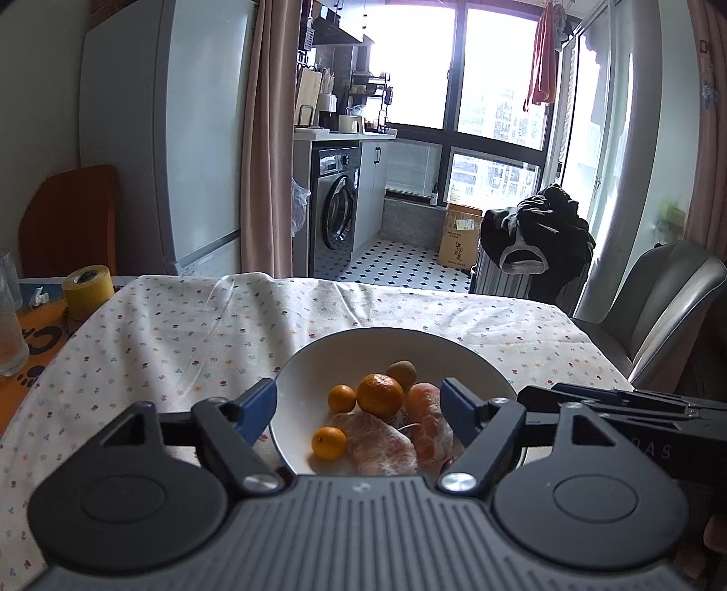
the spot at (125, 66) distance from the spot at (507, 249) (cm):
138
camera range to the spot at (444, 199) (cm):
258
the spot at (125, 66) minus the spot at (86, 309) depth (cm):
27
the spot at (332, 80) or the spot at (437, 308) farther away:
spot at (332, 80)
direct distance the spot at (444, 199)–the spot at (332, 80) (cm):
130
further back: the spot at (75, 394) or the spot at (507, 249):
spot at (507, 249)
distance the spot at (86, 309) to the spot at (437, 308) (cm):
49
